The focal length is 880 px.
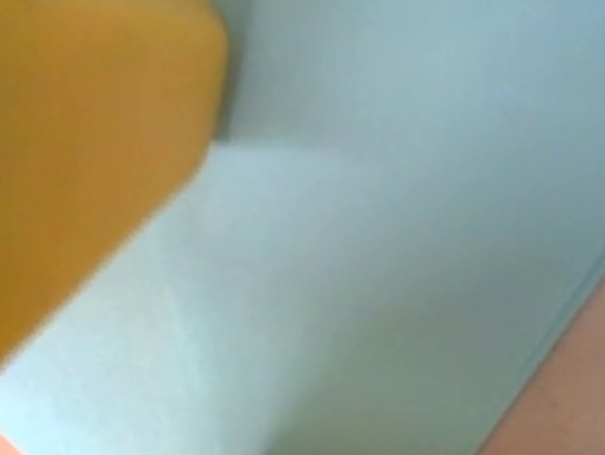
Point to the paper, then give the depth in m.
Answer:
(491, 23), 0.070 m

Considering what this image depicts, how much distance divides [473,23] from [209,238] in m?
0.034

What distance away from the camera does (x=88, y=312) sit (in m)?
0.098

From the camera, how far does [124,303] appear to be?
0.096m

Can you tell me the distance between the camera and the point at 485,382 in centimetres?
7.8

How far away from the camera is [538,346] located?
2.96 inches

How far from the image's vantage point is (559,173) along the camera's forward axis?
0.233 feet

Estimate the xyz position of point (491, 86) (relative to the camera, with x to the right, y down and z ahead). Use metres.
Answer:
(0.015, -0.011, 0.071)

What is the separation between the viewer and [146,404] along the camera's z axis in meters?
0.098

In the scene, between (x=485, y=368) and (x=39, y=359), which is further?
(x=39, y=359)

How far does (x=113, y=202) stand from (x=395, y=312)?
0.093ft

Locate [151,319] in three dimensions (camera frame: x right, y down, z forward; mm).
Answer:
(-16, 10, 95)

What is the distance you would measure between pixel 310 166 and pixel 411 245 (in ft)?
0.038

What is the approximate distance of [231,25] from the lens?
0.263ft

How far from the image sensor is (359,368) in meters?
0.083

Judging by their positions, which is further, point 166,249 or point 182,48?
point 166,249

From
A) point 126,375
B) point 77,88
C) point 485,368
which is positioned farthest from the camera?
point 126,375
